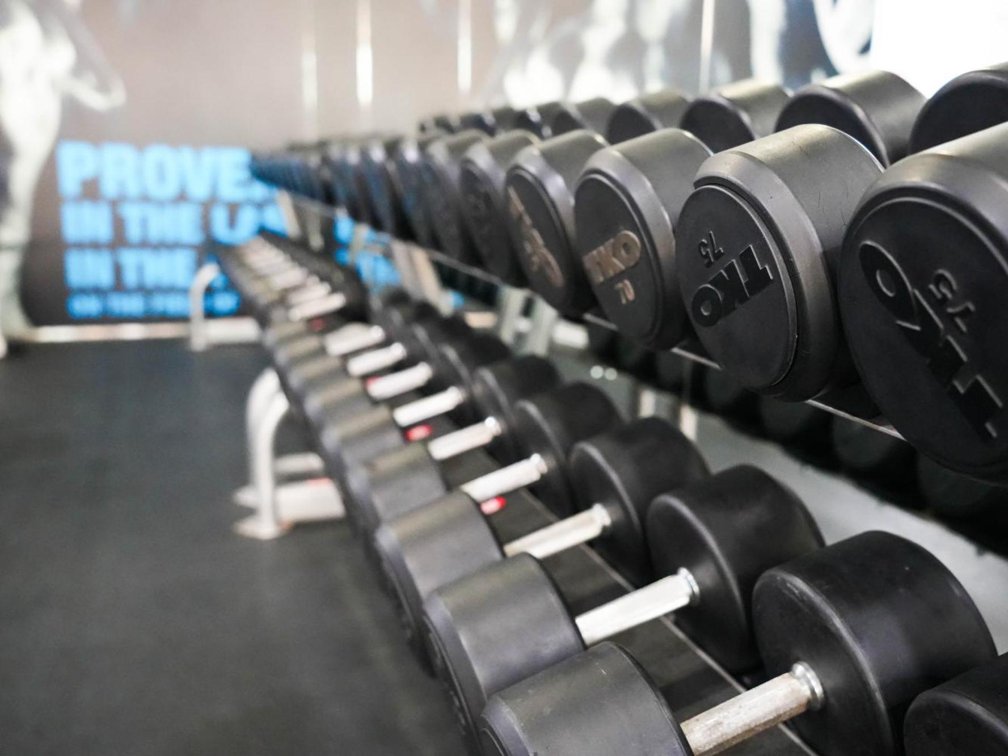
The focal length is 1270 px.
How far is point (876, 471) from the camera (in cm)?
204.4
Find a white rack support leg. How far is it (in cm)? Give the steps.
Location: (265, 474)
Endpoints: (261, 539), (272, 394)
Size in the image = √((272 - 261)² + (539 - 394)²) = 145 px
Actual size ≈ 36.5 cm
Distance from the camera = focal length · actual size / size in the image = 1270 · 36.5 / 145 = 319.7 cm
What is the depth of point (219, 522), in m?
3.268
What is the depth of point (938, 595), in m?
1.418
